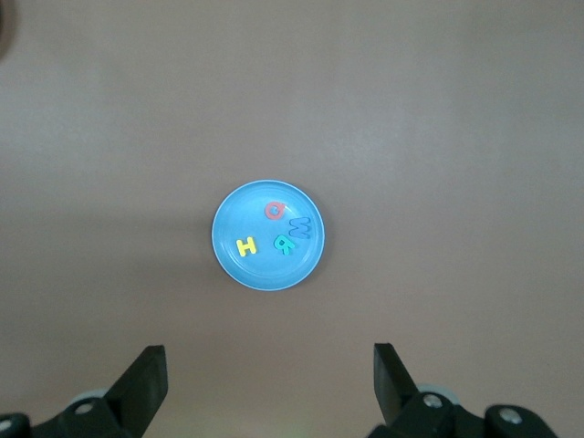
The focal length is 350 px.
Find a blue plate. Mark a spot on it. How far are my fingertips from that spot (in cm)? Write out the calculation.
Where the fingertips would meet: at (270, 349), depth ≈ 16.4 cm
Blue plate: at (268, 227), depth ≈ 63.7 cm
Forward = object depth − fingertip depth = 63.7 − 16.4 = 47.3 cm
Right of the fingertips ≈ -3.5 cm
Down from the fingertips ≈ -4.7 cm
Distance = √(forward² + right² + down²) = √(47.3² + (-3.5)² + (-4.7)²) = 47.7 cm
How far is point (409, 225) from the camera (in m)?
0.637
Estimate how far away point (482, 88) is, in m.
0.604
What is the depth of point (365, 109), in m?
0.614
